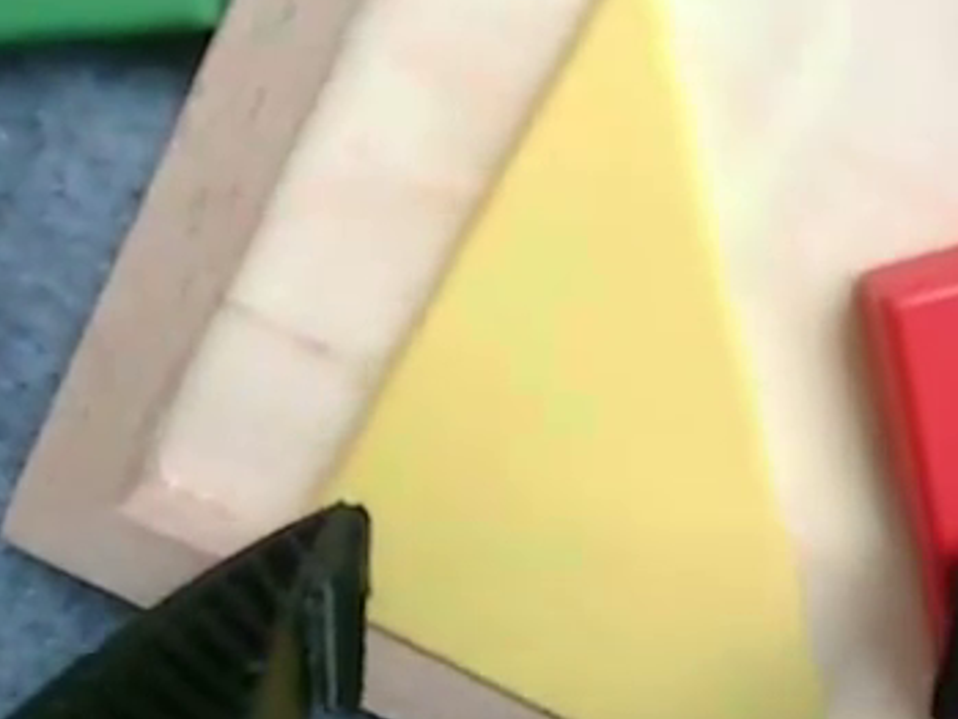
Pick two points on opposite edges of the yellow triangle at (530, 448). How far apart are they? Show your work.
Physical size ≈ 4.3 cm
Edge pixels: (327, 493), (753, 399)
Apparent size = √((753 − 327)² + (493 − 399)²) = 436 px
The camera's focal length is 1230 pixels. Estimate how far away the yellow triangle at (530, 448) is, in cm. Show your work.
Depth = focal length × physical size / apparent size = 1230 × 4.3 / 436 = 12.1 cm
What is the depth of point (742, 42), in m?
0.110
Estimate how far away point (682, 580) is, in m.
0.127
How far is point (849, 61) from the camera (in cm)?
11.0
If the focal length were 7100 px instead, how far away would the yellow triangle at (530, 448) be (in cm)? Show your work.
Depth = focal length × physical size / apparent size = 7100 × 4.3 / 436 = 70.0 cm
